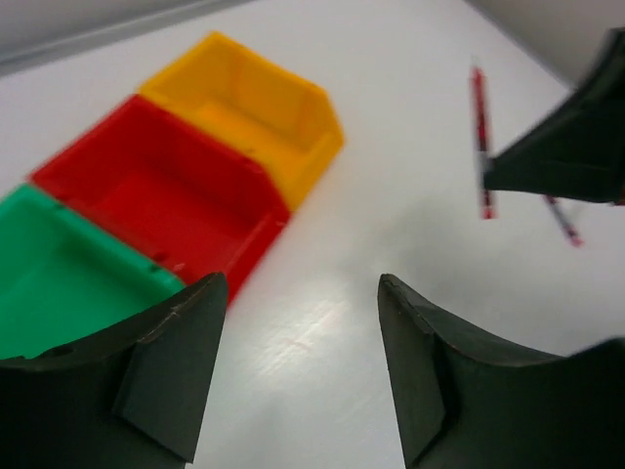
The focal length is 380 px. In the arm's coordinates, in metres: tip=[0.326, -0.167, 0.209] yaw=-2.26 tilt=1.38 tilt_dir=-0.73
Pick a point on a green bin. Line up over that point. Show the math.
Green bin: at (59, 275)
Going straight down, the gripper lands at: (258, 371)
Error right in the image: about -0.182 m
Error up in the image: about 0.074 m
Image right, in the arm's axes = (cos(yaw), sin(yaw)) = (cos(-2.26), sin(-2.26)) = (-0.636, -0.772)
Image up, in the arm's axes = (-sin(yaw), cos(yaw)) = (0.772, -0.636)
Move = error right * image right + error up * image up = -0.182 * (-0.636, -0.772) + 0.074 * (0.772, -0.636) = (0.173, 0.093) m
Goal = tip + move = (0.326, -0.167) + (0.173, 0.093) = (0.499, -0.074) m
Distance to move = sqrt(0.173^2 + 0.093^2) = 0.196 m
Lined up before the move (within 0.02 m)? 0.196 >= 0.02, so no
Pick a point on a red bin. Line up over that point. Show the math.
Red bin: at (166, 194)
Going straight down, the gripper lands at: (258, 371)
Error right in the image: about -0.105 m
Error up in the image: about 0.166 m
Image right, in the arm's axes = (cos(yaw), sin(yaw)) = (cos(-2.26), sin(-2.26)) = (-0.636, -0.772)
Image up, in the arm's axes = (-sin(yaw), cos(yaw)) = (0.772, -0.636)
Move = error right * image right + error up * image up = -0.105 * (-0.636, -0.772) + 0.166 * (0.772, -0.636) = (0.195, -0.025) m
Goal = tip + move = (0.326, -0.167) + (0.195, -0.025) = (0.521, -0.192) m
Distance to move = sqrt(0.195^2 + (-0.025)^2) = 0.197 m
Lined up before the move (within 0.02 m)? 0.197 >= 0.02, so no
